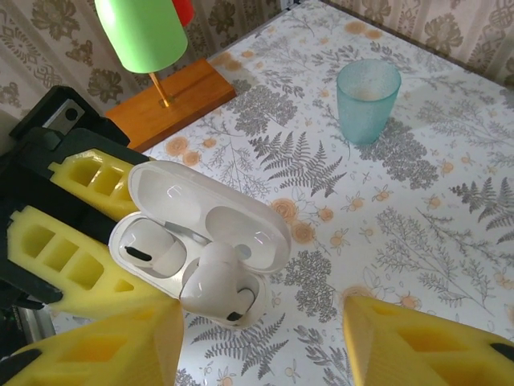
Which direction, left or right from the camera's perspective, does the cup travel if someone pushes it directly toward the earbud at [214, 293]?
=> Left
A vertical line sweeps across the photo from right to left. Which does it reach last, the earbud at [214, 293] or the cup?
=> The earbud
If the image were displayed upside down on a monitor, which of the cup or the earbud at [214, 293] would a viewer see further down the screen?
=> The cup
